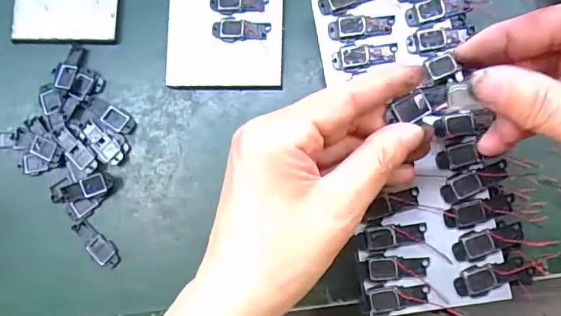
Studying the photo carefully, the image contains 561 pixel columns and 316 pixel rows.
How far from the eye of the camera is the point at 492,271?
0.259 m

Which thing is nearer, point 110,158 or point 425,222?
point 425,222

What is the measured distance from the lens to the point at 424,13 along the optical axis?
27.8cm

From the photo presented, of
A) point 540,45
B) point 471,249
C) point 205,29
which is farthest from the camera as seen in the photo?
point 205,29

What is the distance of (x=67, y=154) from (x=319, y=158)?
192 millimetres

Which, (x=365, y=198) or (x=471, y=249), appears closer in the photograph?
(x=365, y=198)

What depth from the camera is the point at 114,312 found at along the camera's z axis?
0.313 metres

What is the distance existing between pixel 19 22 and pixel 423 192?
30.8cm

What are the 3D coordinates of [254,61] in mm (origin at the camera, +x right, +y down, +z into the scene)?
(-18, -66, 314)

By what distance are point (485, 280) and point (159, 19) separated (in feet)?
0.895

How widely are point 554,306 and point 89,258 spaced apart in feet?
1.192

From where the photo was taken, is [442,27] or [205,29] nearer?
[442,27]

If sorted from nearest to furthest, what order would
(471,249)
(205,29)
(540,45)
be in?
(540,45)
(471,249)
(205,29)

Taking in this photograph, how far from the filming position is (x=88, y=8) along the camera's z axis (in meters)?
0.331

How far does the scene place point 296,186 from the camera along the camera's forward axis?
0.633 ft

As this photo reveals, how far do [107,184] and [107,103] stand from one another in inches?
2.30

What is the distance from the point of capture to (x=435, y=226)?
0.270 metres

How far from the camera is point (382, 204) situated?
271 mm

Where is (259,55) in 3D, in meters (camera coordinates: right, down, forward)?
(-0.014, -0.070, 0.314)

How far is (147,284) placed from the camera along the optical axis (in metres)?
0.312

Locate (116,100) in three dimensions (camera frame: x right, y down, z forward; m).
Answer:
(-0.117, -0.041, 0.328)

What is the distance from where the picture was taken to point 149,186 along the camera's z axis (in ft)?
1.047

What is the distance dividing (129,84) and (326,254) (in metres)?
0.209
